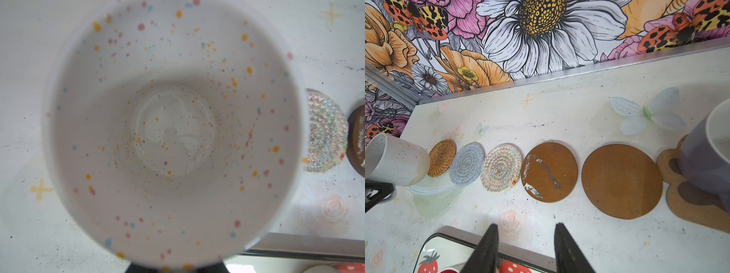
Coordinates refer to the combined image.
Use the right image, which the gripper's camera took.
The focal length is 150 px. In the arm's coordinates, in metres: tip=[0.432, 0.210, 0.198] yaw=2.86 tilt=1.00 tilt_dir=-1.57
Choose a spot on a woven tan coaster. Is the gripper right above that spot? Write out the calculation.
Woven tan coaster: pixel (441, 157)
Where the gripper would land: (571, 229)
Gap right in the picture ~ -0.335 m
Gap up in the picture ~ 0.172 m
Picture right, in the arm's axes = (cos(yaw), sin(yaw)) = (cos(2.86), sin(2.86)) = (-0.961, 0.278)
Picture up, in the arm's axes = (-sin(yaw), cos(yaw)) = (-0.278, -0.961)
Move = gap right * picture right + gap up * picture up = -0.335 * (-0.961, 0.278) + 0.172 * (-0.278, -0.961) = (0.274, -0.258) m
Target = tip + move = (0.432, 0.210) + (0.274, -0.258) = (0.706, -0.048) m
Length of the move = sqrt(0.274**2 + (-0.258)**2) = 0.376 m
Lined up (within 0.02 m)? 0.376 >= 0.02, so no
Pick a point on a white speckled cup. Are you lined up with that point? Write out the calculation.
White speckled cup: pixel (391, 160)
Where the gripper would land: (571, 229)
Gap right in the picture ~ -0.286 m
Gap up in the picture ~ 0.108 m
Picture right, in the arm's axes = (cos(yaw), sin(yaw)) = (cos(2.86), sin(2.86)) = (-0.961, 0.278)
Picture up, in the arm's axes = (-sin(yaw), cos(yaw)) = (-0.278, -0.961)
Move = gap right * picture right + gap up * picture up = -0.286 * (-0.961, 0.278) + 0.108 * (-0.278, -0.961) = (0.245, -0.183) m
Target = tip + move = (0.432, 0.210) + (0.245, -0.183) = (0.677, 0.027) m
Length of the move = sqrt(0.245**2 + (-0.183)**2) = 0.306 m
Lined up (within 0.02 m)? 0.306 >= 0.02, so no
